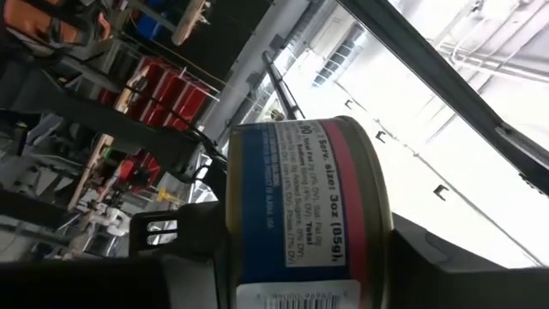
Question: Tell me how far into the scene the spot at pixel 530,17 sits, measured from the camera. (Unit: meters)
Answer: 2.18

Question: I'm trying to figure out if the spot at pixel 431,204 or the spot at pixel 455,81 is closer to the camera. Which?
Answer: spot at pixel 455,81

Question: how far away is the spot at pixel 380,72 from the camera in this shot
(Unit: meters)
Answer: 3.29

